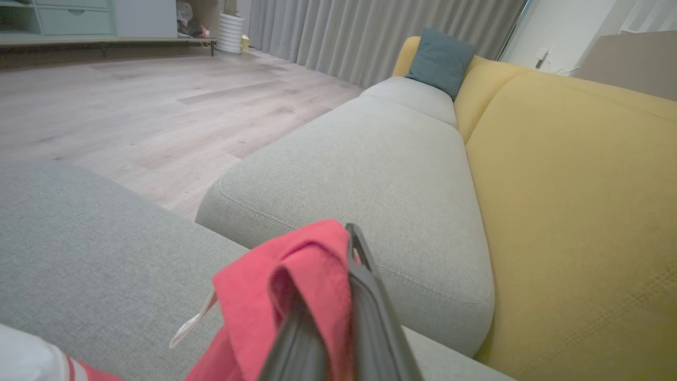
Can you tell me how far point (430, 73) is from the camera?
211.8 cm

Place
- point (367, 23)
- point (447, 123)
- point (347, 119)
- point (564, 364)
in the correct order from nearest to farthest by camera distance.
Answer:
point (564, 364) < point (347, 119) < point (447, 123) < point (367, 23)

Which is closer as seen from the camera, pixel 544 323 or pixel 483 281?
pixel 544 323

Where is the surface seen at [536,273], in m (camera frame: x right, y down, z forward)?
(0.310, 0.096, 0.402)

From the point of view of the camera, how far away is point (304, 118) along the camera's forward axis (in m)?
1.82

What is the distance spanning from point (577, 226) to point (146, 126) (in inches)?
61.50

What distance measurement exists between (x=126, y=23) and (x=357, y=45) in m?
2.27

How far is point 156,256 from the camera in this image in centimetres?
27.6

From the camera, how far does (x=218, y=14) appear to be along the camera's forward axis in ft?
7.94

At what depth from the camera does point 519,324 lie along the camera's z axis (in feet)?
1.31

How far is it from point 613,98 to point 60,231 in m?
0.86

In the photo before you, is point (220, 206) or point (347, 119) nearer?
point (220, 206)

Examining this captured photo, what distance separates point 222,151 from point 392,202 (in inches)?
38.80

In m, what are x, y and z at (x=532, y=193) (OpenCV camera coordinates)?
(0.382, -0.037, 0.507)

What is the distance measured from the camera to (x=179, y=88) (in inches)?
66.15

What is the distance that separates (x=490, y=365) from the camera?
428 mm

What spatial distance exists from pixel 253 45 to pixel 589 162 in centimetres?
404.8

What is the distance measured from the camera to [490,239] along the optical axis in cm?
57.8

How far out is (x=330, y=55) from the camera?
10.535 feet

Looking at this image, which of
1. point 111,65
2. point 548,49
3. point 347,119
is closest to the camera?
point 347,119

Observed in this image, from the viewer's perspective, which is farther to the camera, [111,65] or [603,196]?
[111,65]

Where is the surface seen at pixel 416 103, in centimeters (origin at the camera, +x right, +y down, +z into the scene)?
(41.1, -57.6, 137.3)

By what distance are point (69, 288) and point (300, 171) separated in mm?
370
